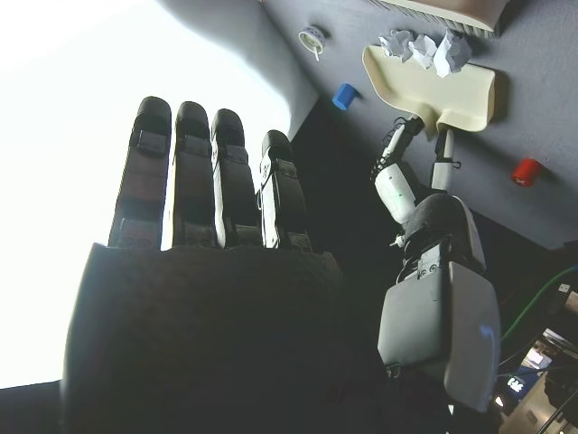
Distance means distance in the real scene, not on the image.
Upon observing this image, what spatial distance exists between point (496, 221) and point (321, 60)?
0.628 meters

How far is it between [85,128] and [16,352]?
43.2 cm

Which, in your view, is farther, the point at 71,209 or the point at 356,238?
the point at 356,238

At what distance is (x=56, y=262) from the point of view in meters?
0.518

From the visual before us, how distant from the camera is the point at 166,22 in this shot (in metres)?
0.457

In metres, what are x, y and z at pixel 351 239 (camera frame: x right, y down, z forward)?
(0.164, 0.002, 0.931)

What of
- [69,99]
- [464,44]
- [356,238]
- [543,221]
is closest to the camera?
[464,44]

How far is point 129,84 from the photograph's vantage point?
0.470 metres

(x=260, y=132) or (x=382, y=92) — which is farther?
(x=260, y=132)

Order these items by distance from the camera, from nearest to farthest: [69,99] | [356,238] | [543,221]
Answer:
[69,99]
[543,221]
[356,238]

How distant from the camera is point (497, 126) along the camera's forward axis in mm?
421

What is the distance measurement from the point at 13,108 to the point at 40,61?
0.073 metres

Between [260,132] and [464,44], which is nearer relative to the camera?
[464,44]

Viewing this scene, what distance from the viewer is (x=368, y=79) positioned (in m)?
0.511

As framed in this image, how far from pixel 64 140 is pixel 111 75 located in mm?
122

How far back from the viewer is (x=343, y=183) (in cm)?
98.8

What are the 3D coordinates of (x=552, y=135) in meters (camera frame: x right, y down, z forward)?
(0.321, -0.131, 0.369)

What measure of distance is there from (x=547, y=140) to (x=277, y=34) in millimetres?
499

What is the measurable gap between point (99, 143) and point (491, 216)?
899 millimetres

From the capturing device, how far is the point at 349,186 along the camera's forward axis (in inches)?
38.88

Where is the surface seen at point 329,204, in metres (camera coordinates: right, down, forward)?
(0.097, -0.106, 0.955)

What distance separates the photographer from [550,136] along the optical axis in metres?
0.373

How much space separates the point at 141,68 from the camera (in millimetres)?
470
